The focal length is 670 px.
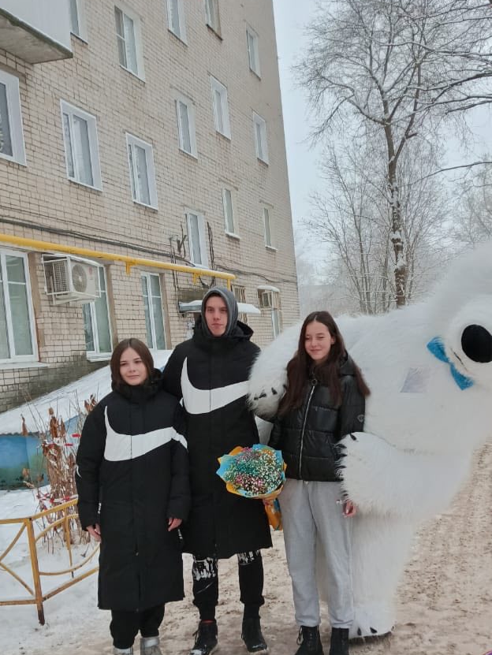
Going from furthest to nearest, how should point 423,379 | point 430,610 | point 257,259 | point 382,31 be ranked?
point 257,259 → point 382,31 → point 430,610 → point 423,379

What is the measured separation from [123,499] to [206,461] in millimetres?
448

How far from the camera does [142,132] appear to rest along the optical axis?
13182 mm

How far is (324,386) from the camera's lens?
326 centimetres

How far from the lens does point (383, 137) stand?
67.4 ft

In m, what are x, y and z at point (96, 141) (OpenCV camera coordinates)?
(-2.48, -3.09, 11.77)

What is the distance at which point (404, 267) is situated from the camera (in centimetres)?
1818

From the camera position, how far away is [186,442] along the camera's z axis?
137 inches

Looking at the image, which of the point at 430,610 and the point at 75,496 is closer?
the point at 430,610

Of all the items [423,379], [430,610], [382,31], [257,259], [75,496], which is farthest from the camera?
[257,259]

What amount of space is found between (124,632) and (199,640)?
40 cm

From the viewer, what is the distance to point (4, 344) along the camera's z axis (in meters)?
9.33

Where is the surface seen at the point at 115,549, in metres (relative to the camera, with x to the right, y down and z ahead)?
(-0.64, 1.09, 3.28)

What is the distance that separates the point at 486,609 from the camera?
373 cm

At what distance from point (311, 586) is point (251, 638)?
473 millimetres

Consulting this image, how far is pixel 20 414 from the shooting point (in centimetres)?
798

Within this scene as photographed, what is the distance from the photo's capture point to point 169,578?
330 cm

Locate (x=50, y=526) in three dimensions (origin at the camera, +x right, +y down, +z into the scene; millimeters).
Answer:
(-1382, 1410, 4776)

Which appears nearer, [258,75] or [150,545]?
[150,545]

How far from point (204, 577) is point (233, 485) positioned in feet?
2.13

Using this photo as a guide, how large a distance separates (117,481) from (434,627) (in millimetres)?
1927

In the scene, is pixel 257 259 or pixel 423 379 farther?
pixel 257 259

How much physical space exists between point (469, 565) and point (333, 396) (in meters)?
2.14
